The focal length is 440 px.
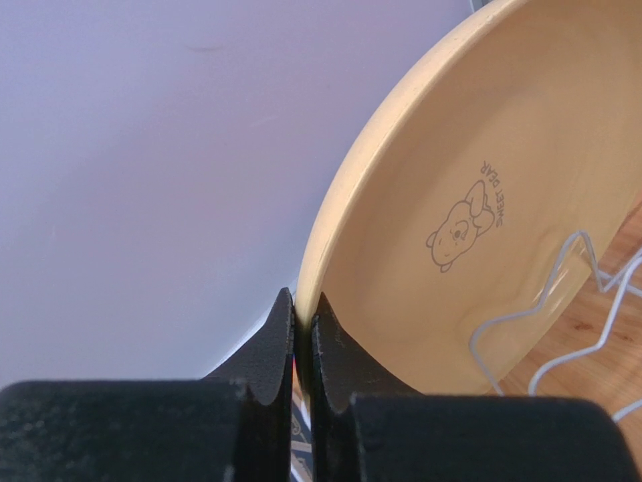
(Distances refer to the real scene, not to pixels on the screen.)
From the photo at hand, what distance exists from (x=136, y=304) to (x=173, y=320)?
42 mm

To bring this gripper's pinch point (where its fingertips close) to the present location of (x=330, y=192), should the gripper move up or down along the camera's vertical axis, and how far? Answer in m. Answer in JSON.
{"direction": "up", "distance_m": 0.033}

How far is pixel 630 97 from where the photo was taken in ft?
0.583

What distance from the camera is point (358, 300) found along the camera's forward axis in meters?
0.153

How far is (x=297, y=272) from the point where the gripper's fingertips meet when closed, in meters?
0.315

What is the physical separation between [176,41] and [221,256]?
0.184 metres

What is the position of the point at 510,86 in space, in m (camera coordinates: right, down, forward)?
(0.063, -0.052, 0.147)

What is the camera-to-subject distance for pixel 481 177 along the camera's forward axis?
16.5cm

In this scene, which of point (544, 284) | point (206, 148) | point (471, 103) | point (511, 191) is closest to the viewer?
point (471, 103)

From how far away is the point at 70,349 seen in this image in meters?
0.357

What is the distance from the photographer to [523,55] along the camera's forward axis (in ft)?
0.460

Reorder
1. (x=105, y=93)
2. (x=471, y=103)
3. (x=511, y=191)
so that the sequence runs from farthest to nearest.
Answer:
(x=105, y=93), (x=511, y=191), (x=471, y=103)

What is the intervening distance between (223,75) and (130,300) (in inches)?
7.98

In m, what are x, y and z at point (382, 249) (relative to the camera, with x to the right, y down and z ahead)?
(0.021, 0.003, 0.151)

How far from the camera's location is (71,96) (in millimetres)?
284

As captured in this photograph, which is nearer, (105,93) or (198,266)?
(105,93)

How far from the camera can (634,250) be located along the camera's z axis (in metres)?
0.281

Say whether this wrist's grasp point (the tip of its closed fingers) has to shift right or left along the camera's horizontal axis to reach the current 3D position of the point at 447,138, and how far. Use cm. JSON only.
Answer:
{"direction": "right", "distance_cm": 4.7}

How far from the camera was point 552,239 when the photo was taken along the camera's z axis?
0.704ft

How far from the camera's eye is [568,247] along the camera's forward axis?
0.726 feet

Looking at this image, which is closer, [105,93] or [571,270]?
[571,270]

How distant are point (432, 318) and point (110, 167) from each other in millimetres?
254

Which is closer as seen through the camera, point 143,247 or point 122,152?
point 122,152

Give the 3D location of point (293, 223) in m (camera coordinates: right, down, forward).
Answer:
(-0.028, -0.017, 0.435)

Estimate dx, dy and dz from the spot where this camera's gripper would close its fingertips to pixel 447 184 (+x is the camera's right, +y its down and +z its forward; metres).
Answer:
(0.051, -0.041, 0.008)

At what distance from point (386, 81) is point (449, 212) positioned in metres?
0.300

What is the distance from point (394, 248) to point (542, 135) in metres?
0.077
